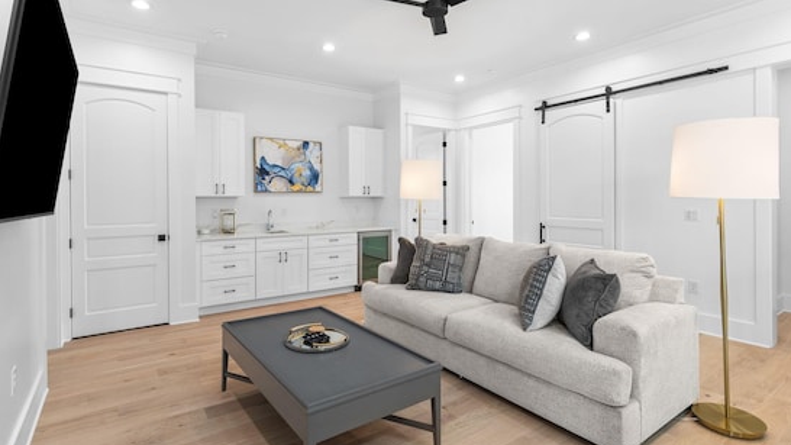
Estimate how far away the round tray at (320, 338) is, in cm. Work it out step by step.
Opposite edges: (285, 338), (348, 338)
Actual size ~ 35.6 cm
Apparent size = 348 - 285 = 63 px
Focal length ~ 420 px
Distance from the camera = focal length * actual size / apparent size = 420 * 35.6 / 63 = 237.3 cm
